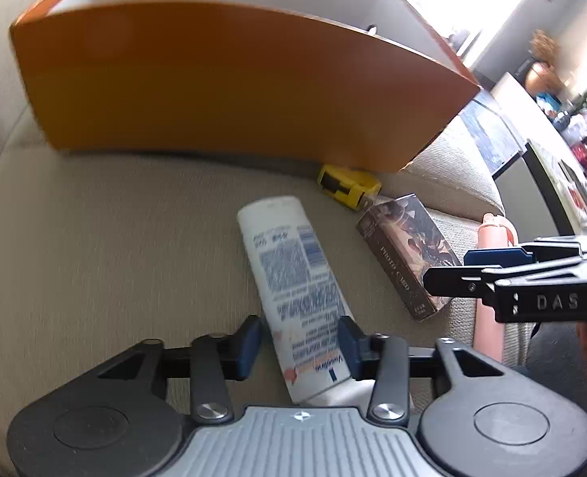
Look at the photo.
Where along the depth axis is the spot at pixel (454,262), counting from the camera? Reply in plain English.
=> Its depth is about 20.3 cm.
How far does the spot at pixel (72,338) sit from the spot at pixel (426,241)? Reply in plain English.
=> Looks like 23.6 cm.
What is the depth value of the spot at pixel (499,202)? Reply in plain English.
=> Approximately 30.7 cm.
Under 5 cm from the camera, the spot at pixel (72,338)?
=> No
